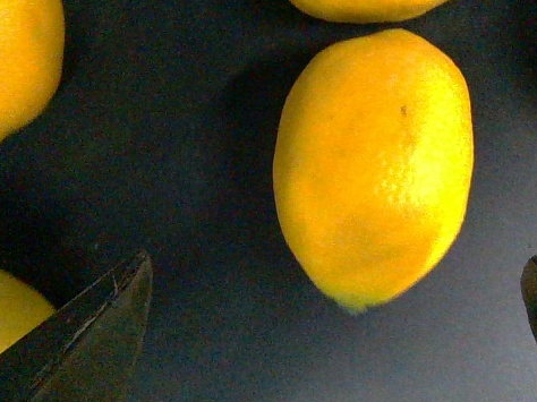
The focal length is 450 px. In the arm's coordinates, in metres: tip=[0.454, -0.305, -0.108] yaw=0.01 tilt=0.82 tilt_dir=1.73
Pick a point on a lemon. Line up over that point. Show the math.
Lemon: pixel (373, 164)
Going straight down, the gripper lands at: (342, 276)
Error right in the image ≈ 0.009 m
Error up in the image ≈ 0.028 m
Image right, in the arm's axes = (cos(yaw), sin(yaw)) = (cos(0.01), sin(0.01)) = (1.000, 0.010)
Image up, in the arm's axes = (-sin(yaw), cos(yaw)) = (-0.010, 1.000)
Move = error right × image right + error up × image up = 0.009 × (1.000, 0.010) + 0.028 × (-0.010, 1.000) = (0.009, 0.028) m
Goal = tip + move = (0.454, -0.305) + (0.009, 0.028) = (0.463, -0.277) m
Length of the move = √(0.009² + 0.028²) = 0.029 m
Lined up to begin with (within 0.02 m)? 0.029 ≥ 0.02, so no
